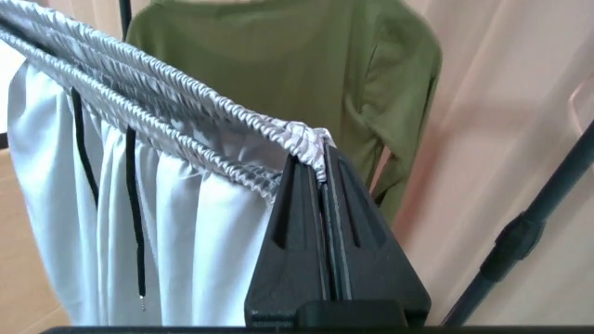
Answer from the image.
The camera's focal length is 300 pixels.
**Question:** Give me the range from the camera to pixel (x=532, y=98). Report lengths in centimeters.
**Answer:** 45.7cm

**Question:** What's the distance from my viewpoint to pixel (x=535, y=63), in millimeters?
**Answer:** 434mm

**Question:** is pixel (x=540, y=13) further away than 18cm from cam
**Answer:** yes

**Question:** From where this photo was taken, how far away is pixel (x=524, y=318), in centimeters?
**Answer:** 64.6cm

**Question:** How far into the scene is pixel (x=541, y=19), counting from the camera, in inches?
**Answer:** 16.0in

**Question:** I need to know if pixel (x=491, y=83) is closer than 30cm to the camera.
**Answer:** no

